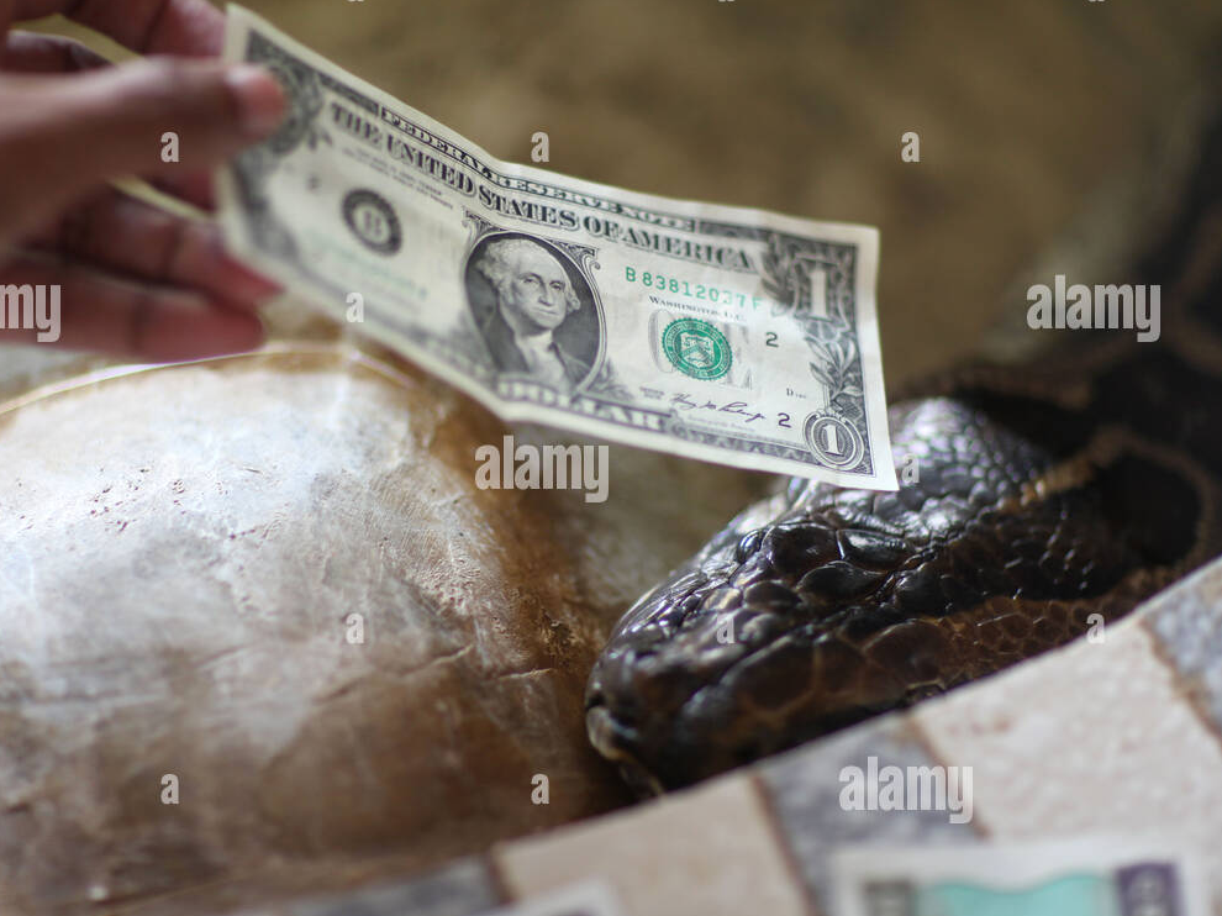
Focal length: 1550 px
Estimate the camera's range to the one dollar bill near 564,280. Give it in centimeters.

Looks like 35.4 cm.

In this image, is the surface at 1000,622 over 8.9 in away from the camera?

yep

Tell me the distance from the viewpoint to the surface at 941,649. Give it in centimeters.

Looks like 36.3 cm.

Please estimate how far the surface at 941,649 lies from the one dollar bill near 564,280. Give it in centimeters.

The distance is about 12.3 cm.

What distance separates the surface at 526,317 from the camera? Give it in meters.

Looks like 0.343 m.

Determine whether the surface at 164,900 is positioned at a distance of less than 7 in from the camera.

nope

